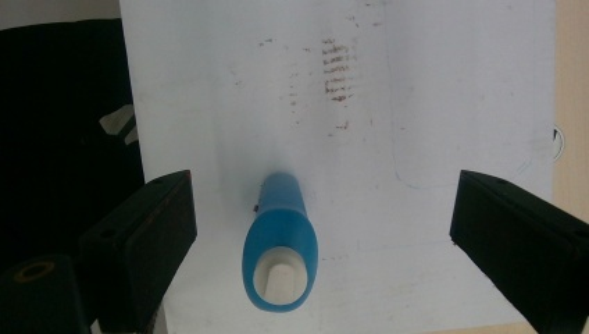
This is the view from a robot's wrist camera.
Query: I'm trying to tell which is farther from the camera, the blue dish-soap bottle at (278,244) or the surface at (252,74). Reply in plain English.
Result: Depth comparison of the blue dish-soap bottle at (278,244) and the surface at (252,74): the farther is the surface at (252,74).
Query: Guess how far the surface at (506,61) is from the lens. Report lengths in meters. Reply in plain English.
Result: The surface at (506,61) lies at roughly 0.364 m from the camera.
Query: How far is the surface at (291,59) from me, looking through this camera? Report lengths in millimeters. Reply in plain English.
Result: The camera is separated from the surface at (291,59) by 352 mm.
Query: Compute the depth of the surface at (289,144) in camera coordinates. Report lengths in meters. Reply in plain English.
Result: In camera coordinates, the surface at (289,144) has a depth of 0.364 m.
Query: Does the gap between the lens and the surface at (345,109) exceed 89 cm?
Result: no
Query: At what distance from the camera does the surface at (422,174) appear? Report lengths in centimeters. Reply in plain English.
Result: The camera sees the surface at (422,174) at a depth of 37.5 cm.
